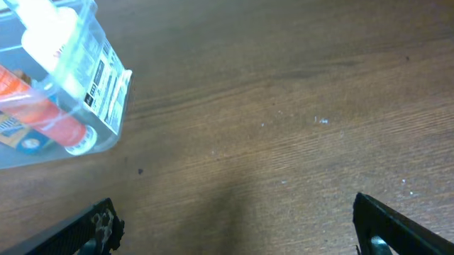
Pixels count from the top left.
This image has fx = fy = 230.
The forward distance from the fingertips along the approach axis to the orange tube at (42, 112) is ninety-six millimetres.
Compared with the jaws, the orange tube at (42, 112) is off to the left.
